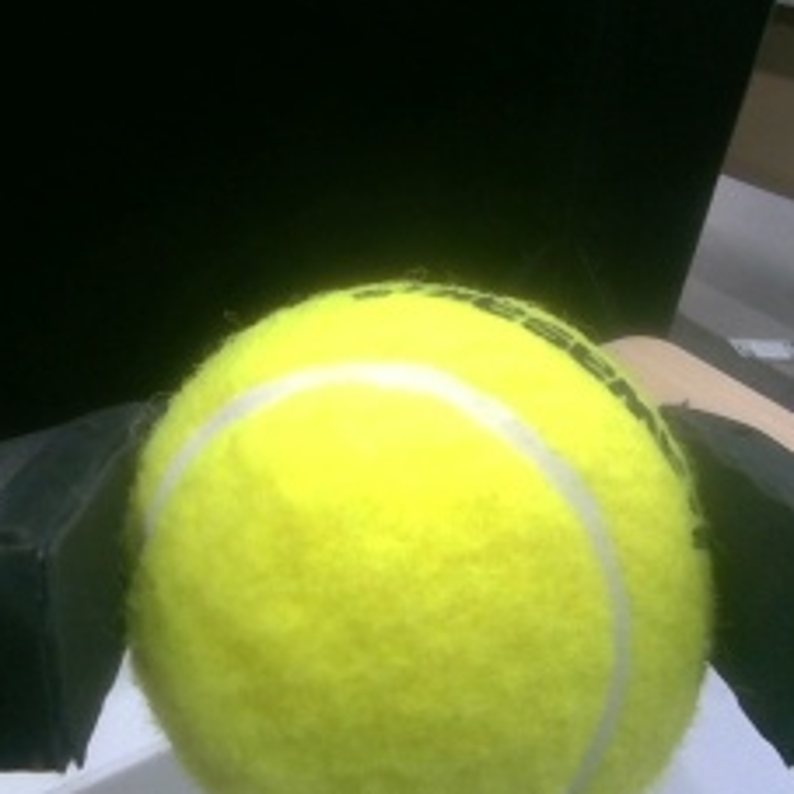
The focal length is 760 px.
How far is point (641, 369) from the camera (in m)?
0.483
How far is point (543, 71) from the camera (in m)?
1.189
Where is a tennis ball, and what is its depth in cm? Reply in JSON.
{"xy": [421, 589], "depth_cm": 6.4}
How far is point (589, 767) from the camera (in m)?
0.070
